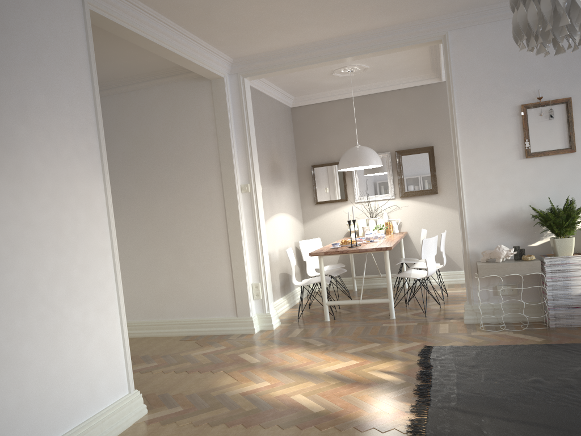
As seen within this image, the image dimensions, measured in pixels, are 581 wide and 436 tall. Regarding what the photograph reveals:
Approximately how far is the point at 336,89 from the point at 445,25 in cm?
252

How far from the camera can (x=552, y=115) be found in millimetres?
4341

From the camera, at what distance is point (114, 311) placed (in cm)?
313

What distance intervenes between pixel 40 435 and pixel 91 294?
0.78 metres

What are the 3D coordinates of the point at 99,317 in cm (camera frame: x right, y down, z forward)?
(-114, 54, 300)

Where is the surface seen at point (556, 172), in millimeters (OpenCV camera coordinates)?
(2308, -460, 4358)

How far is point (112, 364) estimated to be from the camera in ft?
10.1

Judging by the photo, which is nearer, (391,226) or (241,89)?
(241,89)

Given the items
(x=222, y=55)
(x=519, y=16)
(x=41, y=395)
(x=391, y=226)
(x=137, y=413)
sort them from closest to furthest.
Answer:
(x=519, y=16), (x=41, y=395), (x=137, y=413), (x=222, y=55), (x=391, y=226)

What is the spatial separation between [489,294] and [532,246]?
1.86 feet

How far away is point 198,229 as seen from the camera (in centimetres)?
528

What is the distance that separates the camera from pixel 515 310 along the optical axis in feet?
14.8

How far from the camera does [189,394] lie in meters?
3.56

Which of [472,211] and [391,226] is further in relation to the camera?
[391,226]

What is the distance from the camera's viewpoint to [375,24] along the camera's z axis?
4.51 metres

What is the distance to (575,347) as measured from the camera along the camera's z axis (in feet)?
11.9

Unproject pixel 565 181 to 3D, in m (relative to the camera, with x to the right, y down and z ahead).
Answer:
(2.37, -0.38, 4.34)

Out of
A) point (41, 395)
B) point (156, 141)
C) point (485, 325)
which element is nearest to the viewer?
point (41, 395)

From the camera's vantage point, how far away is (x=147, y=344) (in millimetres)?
5176

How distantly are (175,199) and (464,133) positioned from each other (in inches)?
116

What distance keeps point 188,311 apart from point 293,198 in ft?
7.66

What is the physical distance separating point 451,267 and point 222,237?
3.26m

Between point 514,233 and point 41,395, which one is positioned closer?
point 41,395
